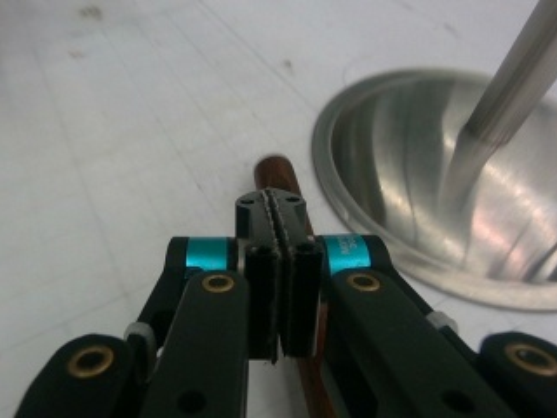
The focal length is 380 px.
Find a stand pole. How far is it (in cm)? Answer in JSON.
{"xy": [509, 96], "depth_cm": 14.5}
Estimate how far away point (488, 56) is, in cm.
23.1
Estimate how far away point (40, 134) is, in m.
0.20
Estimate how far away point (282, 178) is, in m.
0.16
